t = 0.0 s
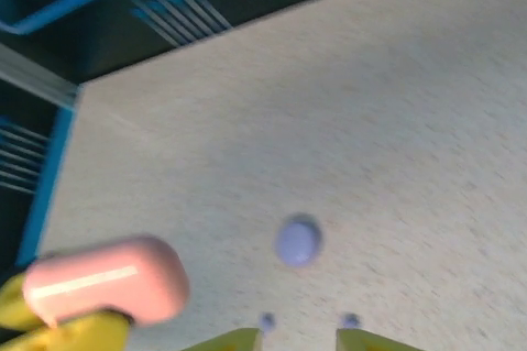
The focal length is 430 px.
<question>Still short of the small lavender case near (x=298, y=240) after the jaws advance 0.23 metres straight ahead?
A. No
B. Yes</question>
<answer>B. Yes</answer>
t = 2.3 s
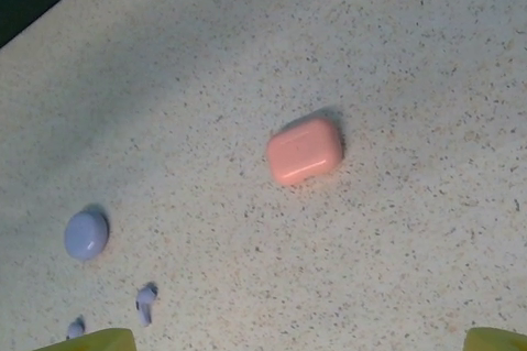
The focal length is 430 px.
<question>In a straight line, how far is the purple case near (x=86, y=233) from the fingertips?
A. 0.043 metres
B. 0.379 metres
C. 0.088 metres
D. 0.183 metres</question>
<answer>B. 0.379 metres</answer>
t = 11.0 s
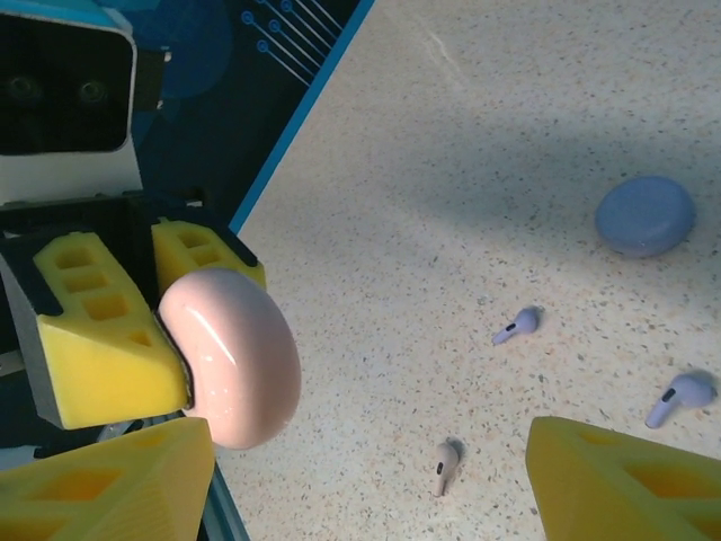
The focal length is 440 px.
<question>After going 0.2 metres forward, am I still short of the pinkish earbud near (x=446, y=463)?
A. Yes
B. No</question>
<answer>B. No</answer>
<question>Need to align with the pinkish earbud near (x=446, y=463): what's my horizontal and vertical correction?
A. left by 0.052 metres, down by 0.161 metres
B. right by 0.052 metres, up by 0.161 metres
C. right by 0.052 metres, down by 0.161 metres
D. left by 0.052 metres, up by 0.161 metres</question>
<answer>C. right by 0.052 metres, down by 0.161 metres</answer>
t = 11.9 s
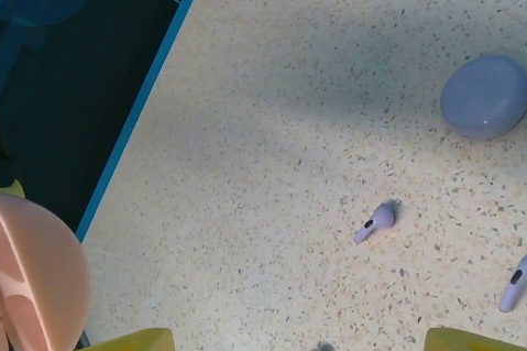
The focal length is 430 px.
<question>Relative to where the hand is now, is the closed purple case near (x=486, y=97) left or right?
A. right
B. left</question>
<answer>A. right</answer>
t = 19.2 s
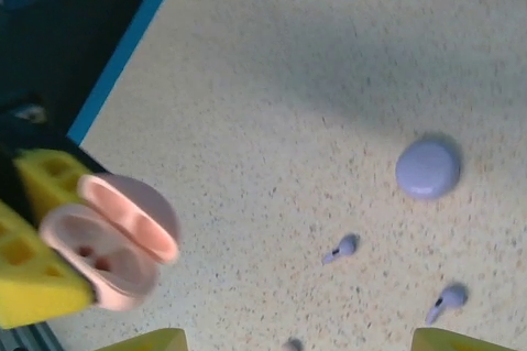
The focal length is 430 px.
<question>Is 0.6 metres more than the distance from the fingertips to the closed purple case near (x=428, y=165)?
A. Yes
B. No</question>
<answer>A. Yes</answer>
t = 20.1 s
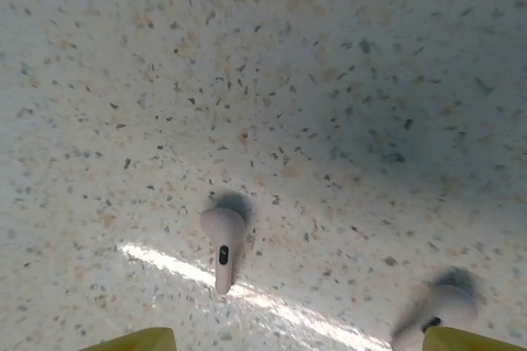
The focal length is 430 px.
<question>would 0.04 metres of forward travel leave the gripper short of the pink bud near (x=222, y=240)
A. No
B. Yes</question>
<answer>B. Yes</answer>
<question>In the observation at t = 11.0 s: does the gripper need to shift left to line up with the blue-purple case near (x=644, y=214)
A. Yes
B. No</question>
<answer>B. No</answer>
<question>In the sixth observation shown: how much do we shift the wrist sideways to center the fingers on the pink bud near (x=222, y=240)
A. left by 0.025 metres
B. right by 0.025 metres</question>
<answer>A. left by 0.025 metres</answer>
